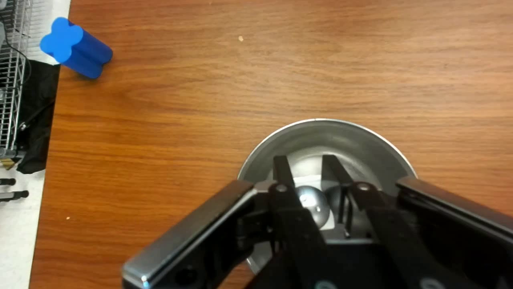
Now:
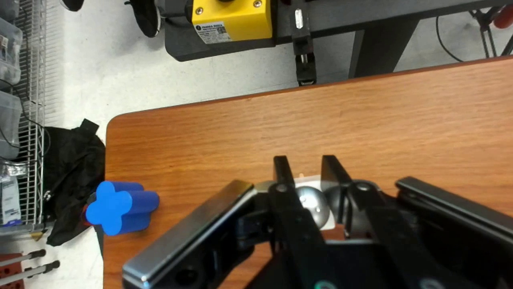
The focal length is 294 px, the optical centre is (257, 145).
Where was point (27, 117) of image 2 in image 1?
[9, 44]
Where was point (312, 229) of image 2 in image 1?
on the gripper
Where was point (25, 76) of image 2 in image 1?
[11, 3]
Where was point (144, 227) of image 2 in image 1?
[95, 76]
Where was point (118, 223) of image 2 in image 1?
[68, 52]
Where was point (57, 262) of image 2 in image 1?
[25, 192]
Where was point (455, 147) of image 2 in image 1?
[376, 20]
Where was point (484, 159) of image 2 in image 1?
[397, 32]
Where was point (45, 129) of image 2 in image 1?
[27, 60]
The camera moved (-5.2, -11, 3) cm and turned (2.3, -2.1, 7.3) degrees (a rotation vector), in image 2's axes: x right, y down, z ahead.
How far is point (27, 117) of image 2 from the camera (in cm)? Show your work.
In image 1: (9, 44)
Lens distortion: small
Corrected for the turn = (9, 44) rotated by (-2.3, 2.1, -7.3) degrees = (20, 90)
Parallax in y = 90 − 117 = -27 px
Pixels from centre = 90 − 145 = -55 px
Depth = (focal length × move down − pixels from centre × move ahead) / parallax = (294 × (-11) − (-55) × 3) / (-27) = (-3234 − (-165)) / (-27) = -3069 / (-27) = 113.7 cm
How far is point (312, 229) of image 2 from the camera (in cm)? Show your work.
In image 1: it moves with the camera, so can't triangulate
Depth ≈ 9.3 cm
